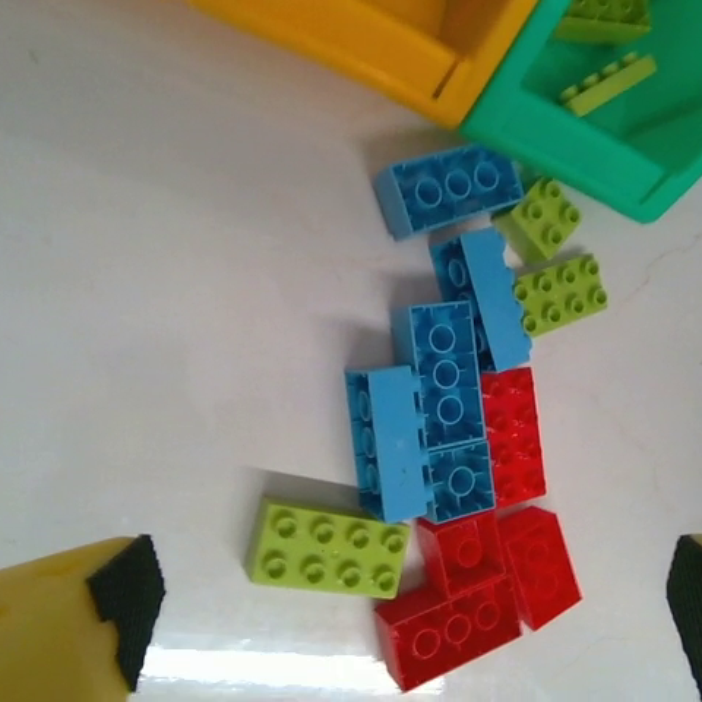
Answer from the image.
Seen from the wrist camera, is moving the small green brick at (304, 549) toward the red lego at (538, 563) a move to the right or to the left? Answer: right
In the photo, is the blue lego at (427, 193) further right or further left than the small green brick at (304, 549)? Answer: right
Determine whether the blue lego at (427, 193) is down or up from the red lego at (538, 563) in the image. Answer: up
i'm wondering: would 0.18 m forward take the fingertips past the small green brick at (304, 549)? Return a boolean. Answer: true
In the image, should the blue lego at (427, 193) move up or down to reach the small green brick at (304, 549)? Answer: down
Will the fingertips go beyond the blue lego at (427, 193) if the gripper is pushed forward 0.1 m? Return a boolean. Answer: false
